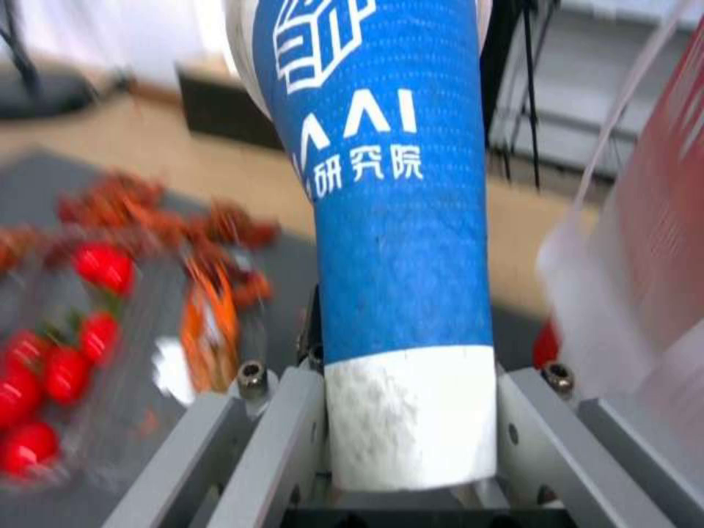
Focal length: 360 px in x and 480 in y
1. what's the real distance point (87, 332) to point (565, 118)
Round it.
The distance from point (87, 332) to point (565, 118) is 2.65 m.
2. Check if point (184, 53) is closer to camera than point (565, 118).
Yes.
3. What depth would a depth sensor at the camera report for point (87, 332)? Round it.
Measured from the camera, point (87, 332) is 0.30 m away.
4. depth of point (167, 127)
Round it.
Judging by eye, point (167, 127) is 0.64 m from the camera.
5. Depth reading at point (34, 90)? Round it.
Point (34, 90) has a depth from the camera of 0.62 m.
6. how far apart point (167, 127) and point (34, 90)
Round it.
distance from point (167, 127) to point (34, 90) is roughly 0.23 m
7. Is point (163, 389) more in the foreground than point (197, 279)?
Yes.
